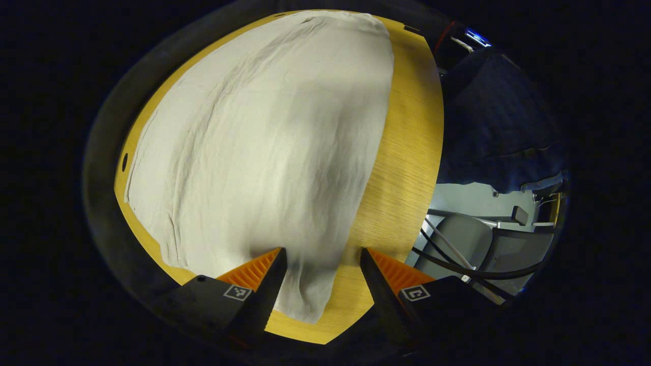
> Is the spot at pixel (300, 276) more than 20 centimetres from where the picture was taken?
No
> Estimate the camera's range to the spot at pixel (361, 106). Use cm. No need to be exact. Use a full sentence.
The range from the camera to the spot at pixel (361, 106) is 14 centimetres.
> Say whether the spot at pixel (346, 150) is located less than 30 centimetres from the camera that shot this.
Yes
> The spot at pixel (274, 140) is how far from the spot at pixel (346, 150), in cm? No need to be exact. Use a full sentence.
The spot at pixel (346, 150) and the spot at pixel (274, 140) are 7 centimetres apart.
